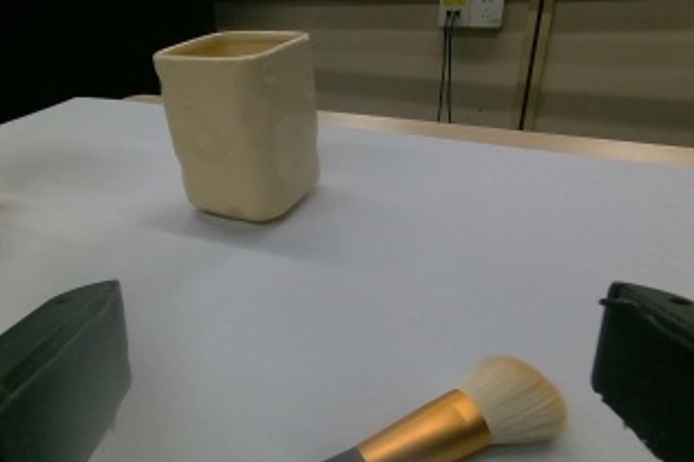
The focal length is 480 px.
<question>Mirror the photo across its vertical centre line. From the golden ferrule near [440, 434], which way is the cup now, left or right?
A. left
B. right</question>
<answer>B. right</answer>
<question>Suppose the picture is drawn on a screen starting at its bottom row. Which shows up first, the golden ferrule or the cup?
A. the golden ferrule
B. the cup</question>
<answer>A. the golden ferrule</answer>
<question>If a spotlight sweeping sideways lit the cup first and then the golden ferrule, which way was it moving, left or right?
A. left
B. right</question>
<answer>B. right</answer>
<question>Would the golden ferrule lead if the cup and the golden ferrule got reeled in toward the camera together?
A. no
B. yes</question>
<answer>B. yes</answer>
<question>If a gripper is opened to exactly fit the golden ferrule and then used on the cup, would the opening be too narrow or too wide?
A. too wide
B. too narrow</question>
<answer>B. too narrow</answer>
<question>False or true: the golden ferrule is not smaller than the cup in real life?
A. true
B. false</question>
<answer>B. false</answer>
